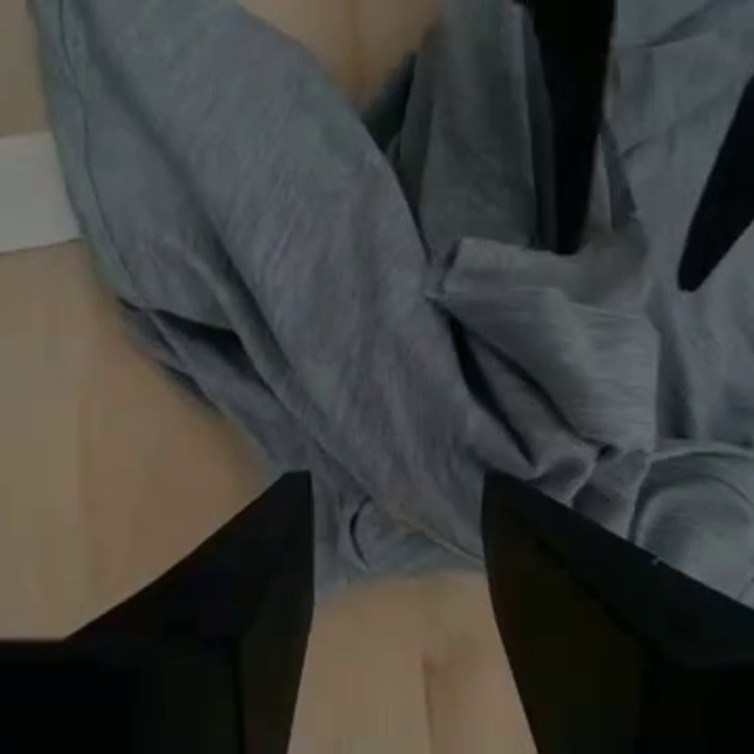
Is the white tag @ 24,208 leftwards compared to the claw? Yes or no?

Yes.

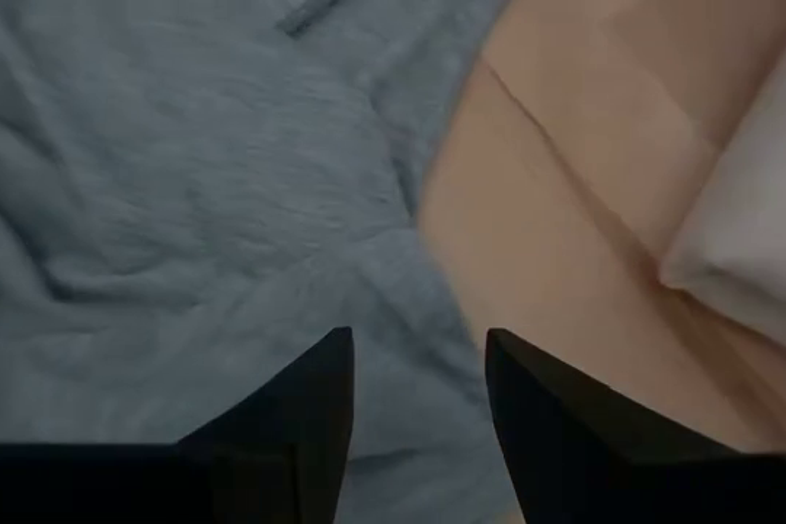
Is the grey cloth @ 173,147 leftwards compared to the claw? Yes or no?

Yes.

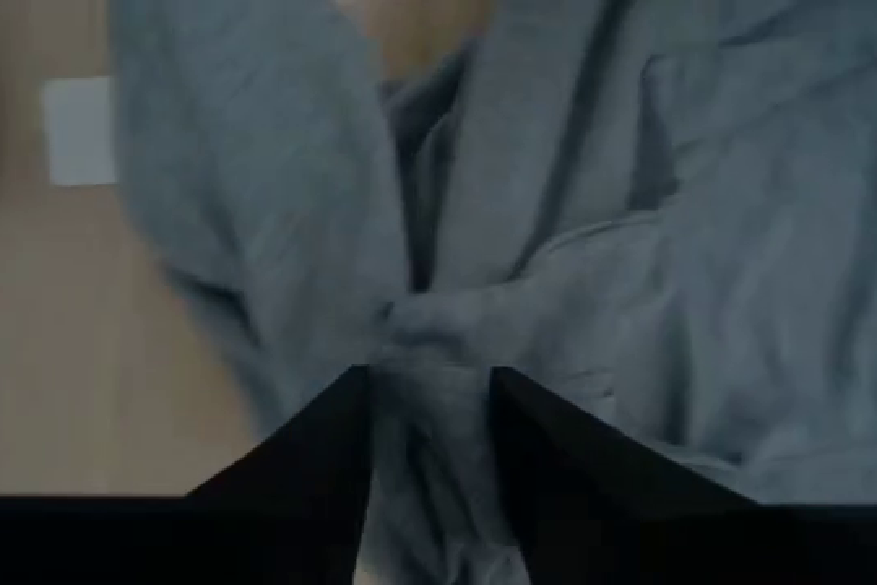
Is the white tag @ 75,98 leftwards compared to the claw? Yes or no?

Yes.

